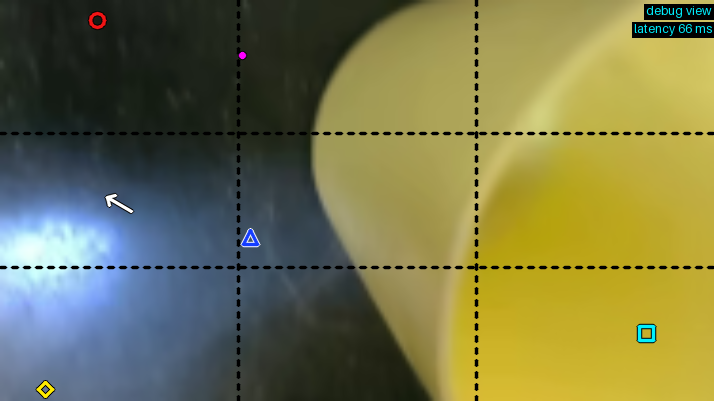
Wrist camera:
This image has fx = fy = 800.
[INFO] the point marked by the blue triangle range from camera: 17 centimetres
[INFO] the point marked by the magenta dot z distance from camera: 16 centimetres
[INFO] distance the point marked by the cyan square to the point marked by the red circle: 11 centimetres
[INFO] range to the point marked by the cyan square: 15 centimetres
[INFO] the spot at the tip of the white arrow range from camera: 16 centimetres
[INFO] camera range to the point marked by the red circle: 15 centimetres
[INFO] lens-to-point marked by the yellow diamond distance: 16 centimetres
